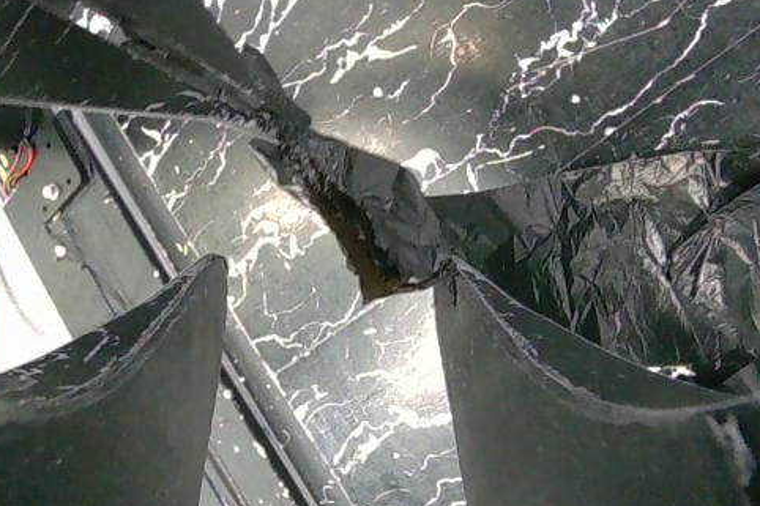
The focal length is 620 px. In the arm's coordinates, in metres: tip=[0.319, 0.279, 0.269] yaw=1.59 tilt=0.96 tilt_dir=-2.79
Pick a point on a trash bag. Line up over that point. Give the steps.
Trash bag: at (686, 262)
Spot straight below the gripper: (347, 267)
Error right in the picture ~ 0.092 m
Error up in the picture ~ -0.020 m
Picture right, in the arm's axes = (cos(yaw), sin(yaw)) = (cos(1.59), sin(1.59)) = (-0.019, 1.000)
Picture up, in the arm's axes = (-sin(yaw), cos(yaw)) = (-1.000, -0.019)
Move = error right * picture right + error up * picture up = 0.092 * (-0.019, 1.000) + (-0.020) * (-1.000, -0.019) = (0.018, 0.092) m
New position = tip + move = (0.319, 0.279) + (0.018, 0.092) = (0.337, 0.371) m
Length of the move = sqrt(0.018**2 + 0.092**2) = 0.094 m
Lined up before the move (within 0.02 m)? 0.094 >= 0.02, so no
